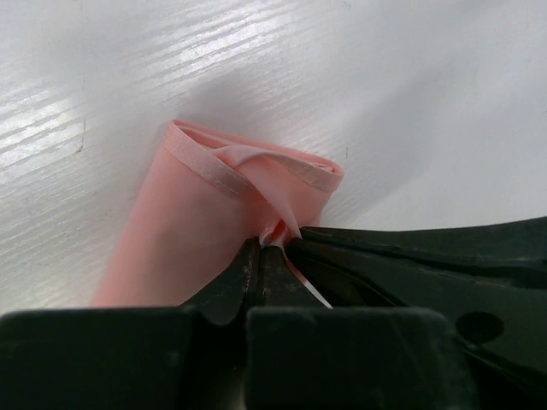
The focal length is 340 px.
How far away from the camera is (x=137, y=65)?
0.120 m

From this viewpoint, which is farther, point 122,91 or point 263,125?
point 263,125

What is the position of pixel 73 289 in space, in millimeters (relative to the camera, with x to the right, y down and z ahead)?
(-80, 32, 132)

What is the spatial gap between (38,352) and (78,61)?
0.112 meters

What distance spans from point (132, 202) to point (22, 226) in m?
0.038

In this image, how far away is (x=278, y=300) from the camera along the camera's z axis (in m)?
0.081

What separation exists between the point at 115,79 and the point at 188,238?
0.212ft

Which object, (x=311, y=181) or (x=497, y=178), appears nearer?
(x=311, y=181)

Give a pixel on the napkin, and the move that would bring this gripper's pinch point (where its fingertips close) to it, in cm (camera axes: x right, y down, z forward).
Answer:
(197, 205), offset (-2.5, -1.8, -1.9)

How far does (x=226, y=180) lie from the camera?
0.416ft

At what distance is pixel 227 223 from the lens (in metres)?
0.136

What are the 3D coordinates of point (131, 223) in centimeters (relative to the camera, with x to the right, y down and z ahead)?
(-5.7, 0.5, 13.2)

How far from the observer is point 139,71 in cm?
12.1

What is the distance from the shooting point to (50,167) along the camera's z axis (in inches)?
4.63

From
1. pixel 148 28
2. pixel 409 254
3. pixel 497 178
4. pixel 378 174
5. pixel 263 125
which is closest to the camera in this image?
pixel 409 254

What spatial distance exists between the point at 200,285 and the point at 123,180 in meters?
0.055

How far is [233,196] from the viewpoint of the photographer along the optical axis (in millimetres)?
131

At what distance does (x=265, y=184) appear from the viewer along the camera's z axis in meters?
0.129
